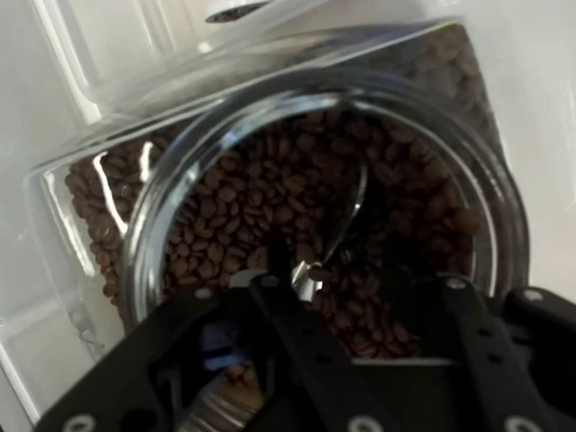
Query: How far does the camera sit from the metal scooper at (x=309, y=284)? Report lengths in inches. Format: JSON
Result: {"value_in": 7.5}
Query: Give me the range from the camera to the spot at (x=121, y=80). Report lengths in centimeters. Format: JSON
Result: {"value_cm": 27.4}
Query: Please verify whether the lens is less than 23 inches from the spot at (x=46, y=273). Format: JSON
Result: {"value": true}
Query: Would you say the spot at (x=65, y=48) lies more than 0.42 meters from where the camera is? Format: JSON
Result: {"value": false}
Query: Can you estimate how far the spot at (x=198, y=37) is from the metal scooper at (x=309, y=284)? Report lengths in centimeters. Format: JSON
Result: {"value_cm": 21.8}
